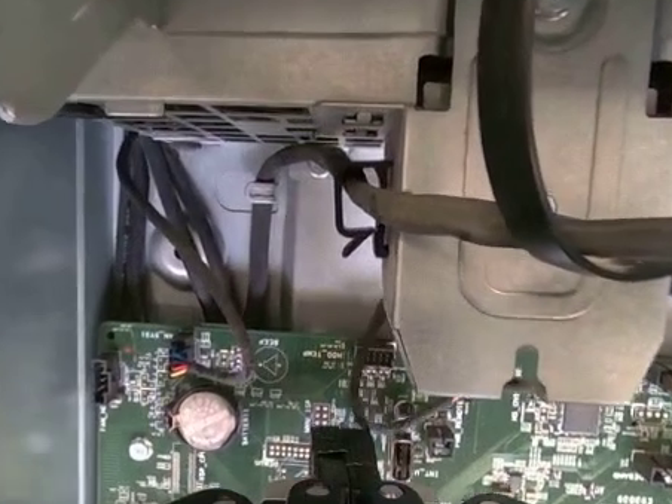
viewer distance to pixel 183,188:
20 cm
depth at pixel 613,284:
11 cm
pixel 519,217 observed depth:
8 cm
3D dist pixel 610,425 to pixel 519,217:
15 cm
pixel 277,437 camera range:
20 cm
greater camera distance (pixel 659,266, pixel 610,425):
Pixel 610,425
